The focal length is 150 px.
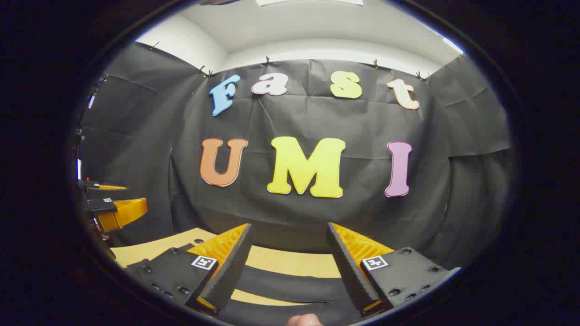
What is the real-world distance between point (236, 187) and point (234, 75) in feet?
2.897

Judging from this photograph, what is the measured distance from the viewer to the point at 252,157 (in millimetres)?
725

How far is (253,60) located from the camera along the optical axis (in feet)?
2.854

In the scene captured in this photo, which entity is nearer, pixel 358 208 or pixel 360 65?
pixel 358 208

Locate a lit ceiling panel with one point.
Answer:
[308, 0]

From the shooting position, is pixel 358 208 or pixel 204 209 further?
pixel 204 209

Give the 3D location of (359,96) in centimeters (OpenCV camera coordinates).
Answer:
(40.0, -44.0, 70.5)

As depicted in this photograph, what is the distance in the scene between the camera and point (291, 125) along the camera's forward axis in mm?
716

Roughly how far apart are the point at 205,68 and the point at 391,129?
1.541 metres

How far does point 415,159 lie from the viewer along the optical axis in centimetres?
55.6

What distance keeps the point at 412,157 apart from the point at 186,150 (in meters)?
1.321

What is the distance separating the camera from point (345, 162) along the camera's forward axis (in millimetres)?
632

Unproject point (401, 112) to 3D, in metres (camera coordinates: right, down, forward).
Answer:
(0.647, -0.339, 0.626)

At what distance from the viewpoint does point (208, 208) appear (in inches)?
27.93

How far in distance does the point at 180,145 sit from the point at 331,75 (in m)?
1.118

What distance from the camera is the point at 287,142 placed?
0.702 m

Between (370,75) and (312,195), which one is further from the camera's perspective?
(370,75)

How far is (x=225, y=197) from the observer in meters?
0.706
